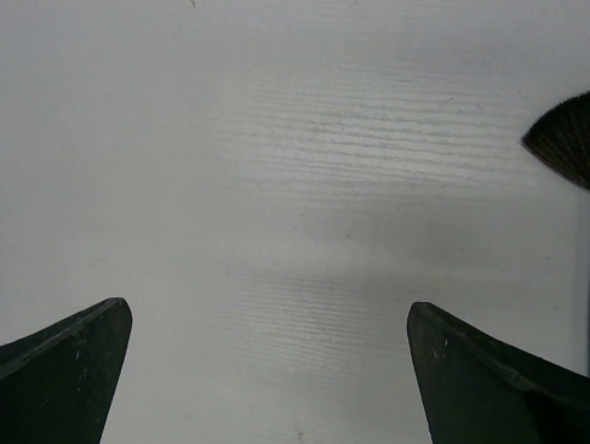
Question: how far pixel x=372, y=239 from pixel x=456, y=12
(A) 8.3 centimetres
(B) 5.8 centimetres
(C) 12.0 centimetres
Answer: C

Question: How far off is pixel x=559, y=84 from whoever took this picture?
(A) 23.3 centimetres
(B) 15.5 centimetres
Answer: A

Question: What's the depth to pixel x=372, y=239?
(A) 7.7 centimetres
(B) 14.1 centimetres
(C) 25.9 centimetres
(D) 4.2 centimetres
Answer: C

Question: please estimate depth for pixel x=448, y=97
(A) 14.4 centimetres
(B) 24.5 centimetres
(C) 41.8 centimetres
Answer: B

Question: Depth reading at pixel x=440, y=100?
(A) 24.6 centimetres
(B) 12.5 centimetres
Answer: A

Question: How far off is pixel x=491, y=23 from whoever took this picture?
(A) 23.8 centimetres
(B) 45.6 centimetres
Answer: A

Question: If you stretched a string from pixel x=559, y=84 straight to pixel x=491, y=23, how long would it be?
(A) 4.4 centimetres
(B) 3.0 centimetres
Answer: A

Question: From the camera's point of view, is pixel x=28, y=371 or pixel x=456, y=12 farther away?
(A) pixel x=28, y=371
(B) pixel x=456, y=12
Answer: B

